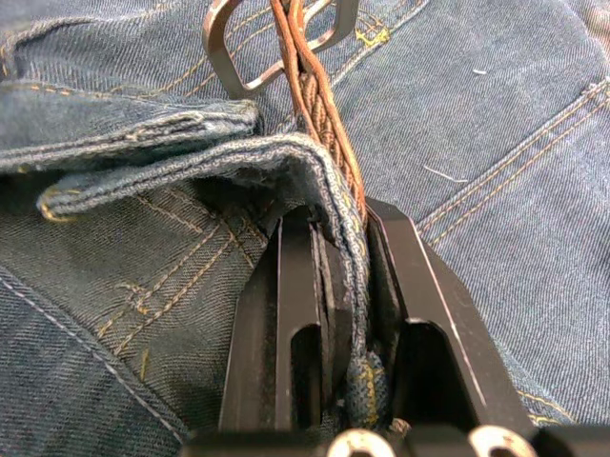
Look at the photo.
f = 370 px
(1) what depth is the brown strap at (x=320, y=106) at
In centimeters, please.
Solution: 8.0 cm
(2) Between the brown strap at (x=320, y=106) and the spot at pixel (x=256, y=147), what's the distance? In centimeters, please.
Solution: 1.8 cm
(3) Looking at this photo, is the spot at pixel (x=171, y=239) or the spot at pixel (x=256, y=147) farther from where the picture was taken?
Solution: the spot at pixel (x=171, y=239)
(4) Range to the spot at pixel (x=55, y=58)? In centimeters, please.
Solution: 11.1 cm
(5) Guess how far the spot at pixel (x=492, y=222) is from the lens. In centimeters, please.
Solution: 11.0 cm
(6) How much is the distance from the spot at pixel (x=55, y=58) to the spot at pixel (x=362, y=382)? In centimeters, please.
Solution: 12.4 cm
(7) distance from camera to the spot at pixel (x=307, y=157)? In centimeters, please.
Solution: 7.1 cm
(8) Taking 10 cm as the threshold, is the spot at pixel (x=362, y=382) beyond it from the camera?
Solution: no
